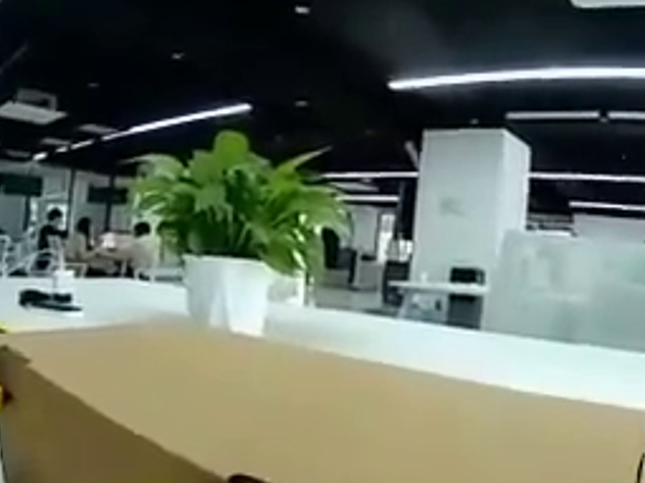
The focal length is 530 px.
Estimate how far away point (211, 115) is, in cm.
528.3
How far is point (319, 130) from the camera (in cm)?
530.9
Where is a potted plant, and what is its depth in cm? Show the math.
Pixel: (241, 216)
Edge pixels: (182, 256), (318, 183)
Size in the image = sqrt((318 - 182)^2 + (256 - 183)^2) = 154 px
Actual size ≈ 25.8 cm
Depth = focal length * actual size / size in the image = 530 * 25.8 / 154 = 88.8 cm
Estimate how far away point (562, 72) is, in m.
3.863
